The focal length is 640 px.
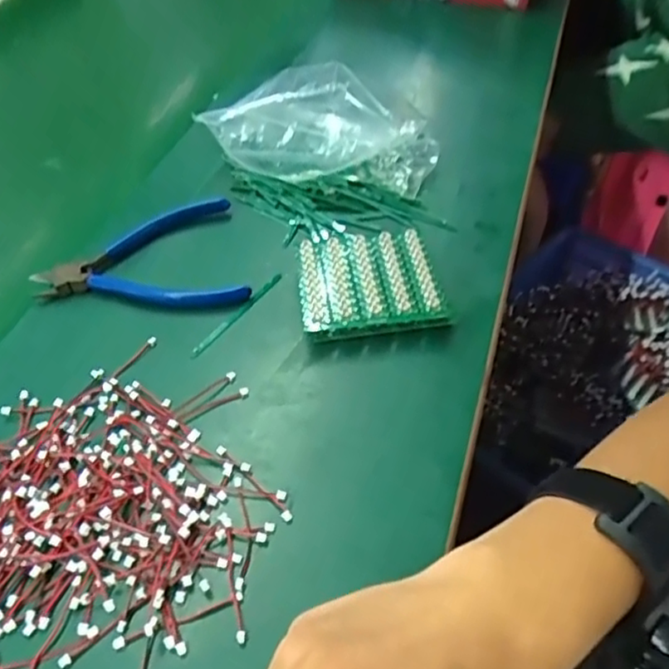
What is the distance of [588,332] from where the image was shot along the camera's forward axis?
861 millimetres

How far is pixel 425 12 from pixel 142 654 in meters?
0.76

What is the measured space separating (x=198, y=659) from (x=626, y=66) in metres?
1.05

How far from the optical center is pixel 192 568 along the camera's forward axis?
303 millimetres

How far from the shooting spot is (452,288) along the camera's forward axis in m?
0.41

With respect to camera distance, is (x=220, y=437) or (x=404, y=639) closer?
(x=404, y=639)

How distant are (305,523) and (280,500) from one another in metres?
0.02

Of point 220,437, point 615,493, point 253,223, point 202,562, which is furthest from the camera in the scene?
point 253,223

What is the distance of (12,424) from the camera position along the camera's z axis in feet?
1.19

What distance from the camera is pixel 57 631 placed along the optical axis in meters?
0.29

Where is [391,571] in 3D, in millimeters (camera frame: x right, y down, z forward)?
(27, 113, 307)

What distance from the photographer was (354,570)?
30.6 centimetres

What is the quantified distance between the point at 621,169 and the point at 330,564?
1055mm

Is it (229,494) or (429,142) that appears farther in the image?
(429,142)

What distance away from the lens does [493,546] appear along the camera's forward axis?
0.802 feet

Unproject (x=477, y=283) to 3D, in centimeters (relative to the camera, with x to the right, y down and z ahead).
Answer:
(9.6, -3.4, 42.9)

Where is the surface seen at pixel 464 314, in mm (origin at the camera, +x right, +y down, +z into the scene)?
(81, -13, 400)

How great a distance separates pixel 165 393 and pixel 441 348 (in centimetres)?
16.6

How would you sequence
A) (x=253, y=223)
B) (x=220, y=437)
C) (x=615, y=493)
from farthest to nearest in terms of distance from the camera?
(x=253, y=223) > (x=220, y=437) > (x=615, y=493)

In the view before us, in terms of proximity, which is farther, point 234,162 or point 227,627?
point 234,162

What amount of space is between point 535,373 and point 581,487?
0.64 meters

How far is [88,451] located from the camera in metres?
0.35

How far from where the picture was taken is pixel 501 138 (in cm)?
55.7
